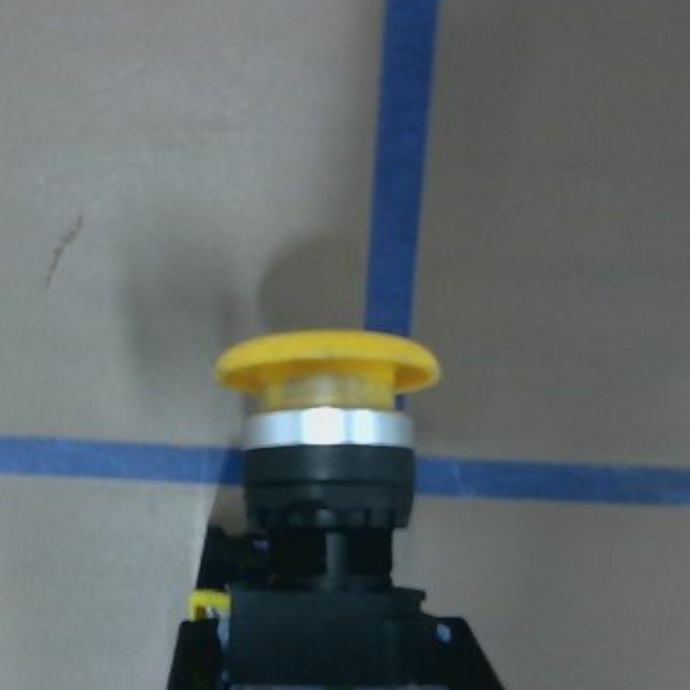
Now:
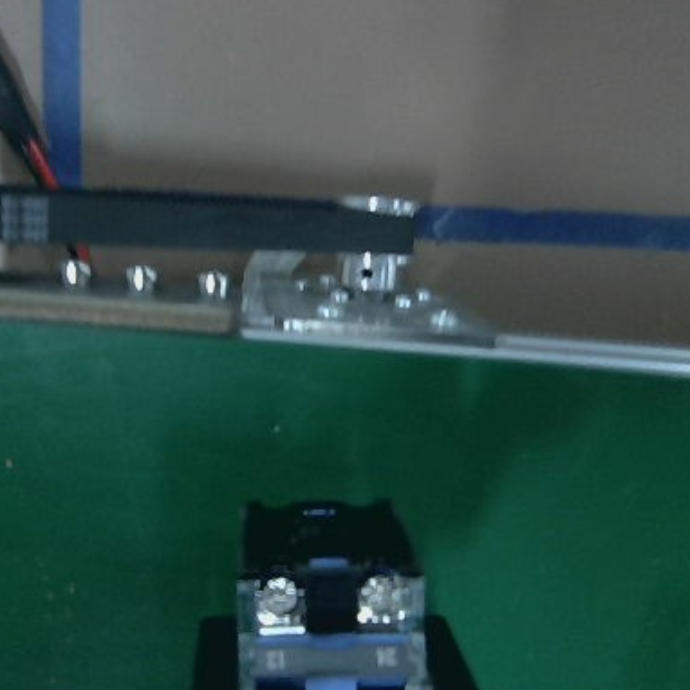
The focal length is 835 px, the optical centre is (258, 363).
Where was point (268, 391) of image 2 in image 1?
out of view
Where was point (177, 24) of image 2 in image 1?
out of view
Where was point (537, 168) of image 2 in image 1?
out of view
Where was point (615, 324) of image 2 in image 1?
out of view
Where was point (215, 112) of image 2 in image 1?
out of view
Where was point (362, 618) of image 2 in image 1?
out of view
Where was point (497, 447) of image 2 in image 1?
out of view
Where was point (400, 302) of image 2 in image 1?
out of view
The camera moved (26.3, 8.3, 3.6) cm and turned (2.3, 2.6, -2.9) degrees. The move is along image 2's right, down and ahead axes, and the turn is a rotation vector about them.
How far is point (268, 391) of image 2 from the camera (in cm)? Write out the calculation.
Same point in image 1: out of view, so can't triangulate
Depth ≈ 17.7 cm
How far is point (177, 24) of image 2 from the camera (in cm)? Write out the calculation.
Same point in image 1: out of view, so can't triangulate
Depth ≈ 20.9 cm
